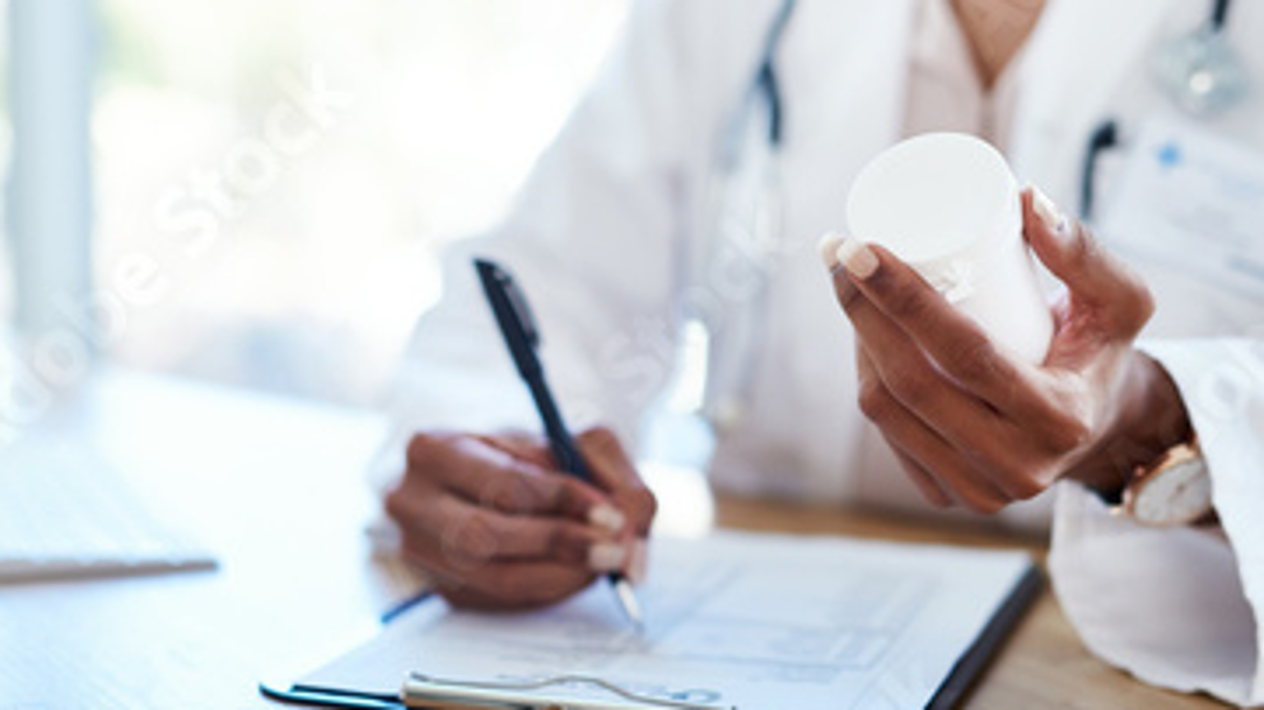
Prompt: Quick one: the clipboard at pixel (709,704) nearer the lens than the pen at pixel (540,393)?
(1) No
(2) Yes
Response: 2

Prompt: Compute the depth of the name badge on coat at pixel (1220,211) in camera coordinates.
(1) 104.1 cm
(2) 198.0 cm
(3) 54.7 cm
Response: 1

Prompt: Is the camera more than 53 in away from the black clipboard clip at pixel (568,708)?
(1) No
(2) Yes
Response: 1

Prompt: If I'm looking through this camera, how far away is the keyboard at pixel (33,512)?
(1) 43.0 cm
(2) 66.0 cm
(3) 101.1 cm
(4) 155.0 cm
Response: 3

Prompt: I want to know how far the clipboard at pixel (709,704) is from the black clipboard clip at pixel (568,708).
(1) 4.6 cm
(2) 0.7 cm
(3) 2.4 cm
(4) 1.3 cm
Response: 1

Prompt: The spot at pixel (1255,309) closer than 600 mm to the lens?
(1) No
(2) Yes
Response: 1

